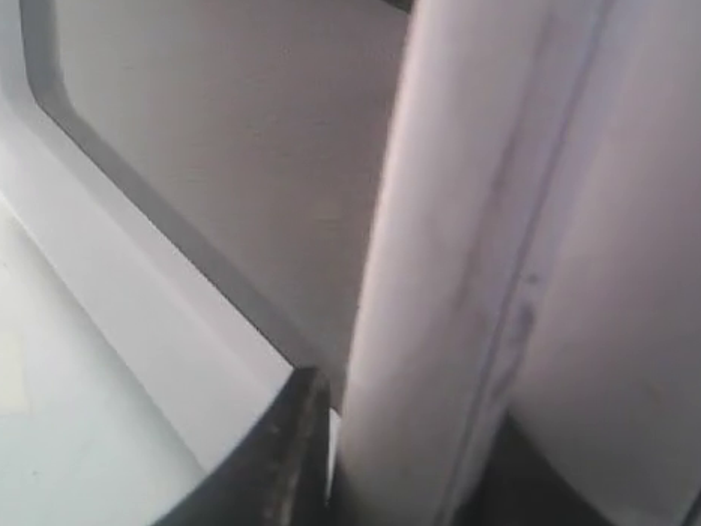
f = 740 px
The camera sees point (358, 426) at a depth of 9.5 cm.
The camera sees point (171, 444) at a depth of 25.8 cm.
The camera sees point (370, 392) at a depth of 9.2 cm.
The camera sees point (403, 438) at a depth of 9.1 cm.
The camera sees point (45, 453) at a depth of 25.2 cm.
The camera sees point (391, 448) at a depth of 9.2 cm.
